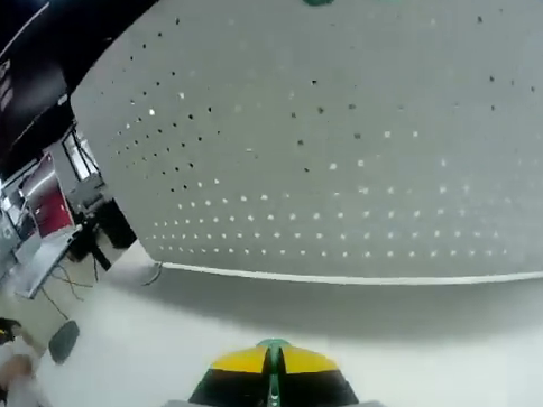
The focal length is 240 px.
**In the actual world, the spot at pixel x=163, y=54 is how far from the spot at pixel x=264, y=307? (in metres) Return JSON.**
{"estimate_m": 0.316}

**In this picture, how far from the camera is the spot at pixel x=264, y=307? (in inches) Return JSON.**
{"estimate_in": 10.9}

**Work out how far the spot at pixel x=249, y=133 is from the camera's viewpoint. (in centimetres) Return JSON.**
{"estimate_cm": 21.4}

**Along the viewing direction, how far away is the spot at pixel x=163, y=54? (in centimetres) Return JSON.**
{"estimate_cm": 18.9}

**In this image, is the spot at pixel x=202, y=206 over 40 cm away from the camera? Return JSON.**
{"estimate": false}

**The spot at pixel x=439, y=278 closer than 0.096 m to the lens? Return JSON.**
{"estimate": false}

